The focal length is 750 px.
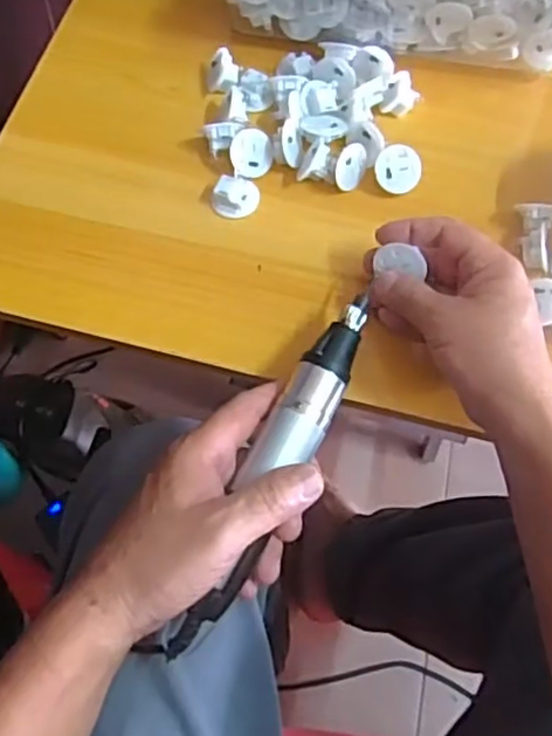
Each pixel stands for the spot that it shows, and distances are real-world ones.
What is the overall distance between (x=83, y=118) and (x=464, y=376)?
326 millimetres

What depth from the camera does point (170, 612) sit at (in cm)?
37.7

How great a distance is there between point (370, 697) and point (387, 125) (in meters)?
0.626

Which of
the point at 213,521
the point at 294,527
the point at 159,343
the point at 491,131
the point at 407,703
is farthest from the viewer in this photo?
the point at 407,703

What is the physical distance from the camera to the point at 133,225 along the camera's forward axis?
50.4cm

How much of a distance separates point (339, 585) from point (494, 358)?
0.435 meters

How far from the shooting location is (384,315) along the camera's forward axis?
470mm

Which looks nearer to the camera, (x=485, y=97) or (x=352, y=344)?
(x=352, y=344)

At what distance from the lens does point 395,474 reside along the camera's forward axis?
94.9cm

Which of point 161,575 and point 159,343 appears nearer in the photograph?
point 161,575

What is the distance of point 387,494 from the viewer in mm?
947

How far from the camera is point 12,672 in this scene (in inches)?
14.24

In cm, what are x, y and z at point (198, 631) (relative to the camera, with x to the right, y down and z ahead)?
(-4.0, 13.3, 41.0)

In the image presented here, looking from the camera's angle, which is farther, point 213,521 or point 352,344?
point 352,344

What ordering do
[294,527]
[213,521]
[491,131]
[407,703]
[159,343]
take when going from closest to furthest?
[213,521] → [294,527] → [159,343] → [491,131] → [407,703]

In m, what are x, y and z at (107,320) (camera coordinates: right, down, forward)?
(-0.107, -0.031, 0.479)

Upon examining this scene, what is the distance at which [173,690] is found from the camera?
437 mm

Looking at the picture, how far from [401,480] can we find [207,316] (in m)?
0.531

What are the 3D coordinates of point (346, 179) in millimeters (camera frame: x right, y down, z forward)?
(49, -129, 504)

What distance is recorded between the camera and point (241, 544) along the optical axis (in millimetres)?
372

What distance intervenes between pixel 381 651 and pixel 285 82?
0.647 metres

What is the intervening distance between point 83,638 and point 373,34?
0.439 m

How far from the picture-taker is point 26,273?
0.486 meters
